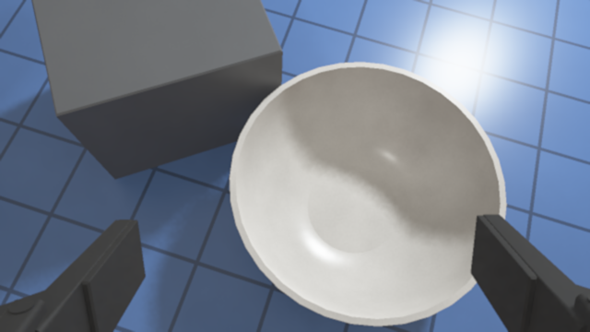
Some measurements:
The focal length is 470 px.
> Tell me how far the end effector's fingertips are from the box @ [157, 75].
Something like 117 mm.
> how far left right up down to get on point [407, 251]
Move 58 mm to the right and 61 mm down.
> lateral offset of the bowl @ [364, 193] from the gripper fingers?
For the bowl @ [364, 193]: 36 mm to the right.
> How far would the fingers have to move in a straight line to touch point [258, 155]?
Close to 119 mm.
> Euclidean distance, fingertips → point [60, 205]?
That's about 192 mm.
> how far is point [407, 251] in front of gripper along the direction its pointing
It's 109 mm.
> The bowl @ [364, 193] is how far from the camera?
About 280 mm from the camera.
